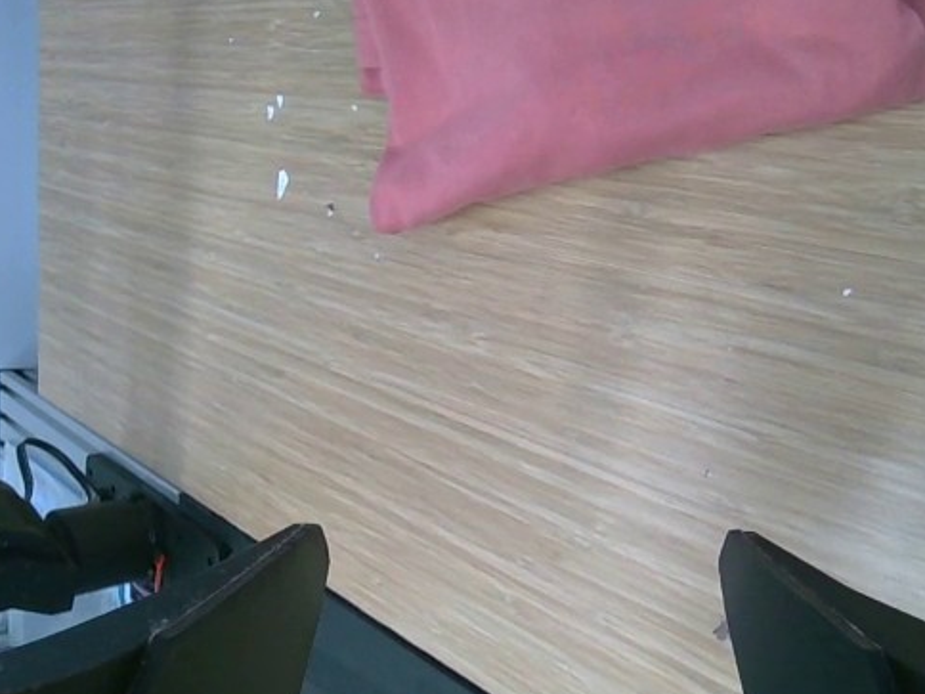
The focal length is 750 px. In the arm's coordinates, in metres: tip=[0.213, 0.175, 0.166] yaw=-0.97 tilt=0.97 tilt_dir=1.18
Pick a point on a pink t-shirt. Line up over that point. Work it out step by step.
Pink t-shirt: pixel (645, 75)
Spot straight below the gripper: (787, 461)
Offset right in the image ≈ -0.053 m
Offset up in the image ≈ 0.139 m
Image right, in the arm's axes = (cos(yaw), sin(yaw)) = (cos(-0.97), sin(-0.97)) = (0.565, -0.825)
Image up, in the arm's axes = (-sin(yaw), cos(yaw)) = (0.825, 0.565)
Move = offset right * image right + offset up * image up = -0.053 * (0.565, -0.825) + 0.139 * (0.825, 0.565) = (0.085, 0.122) m
Target = tip + move = (0.213, 0.175) + (0.085, 0.122) = (0.298, 0.297) m
Length of the move = sqrt(0.085^2 + 0.122^2) = 0.149 m
Lined up to begin with (within 0.02 m)? 0.149 >= 0.02, so no
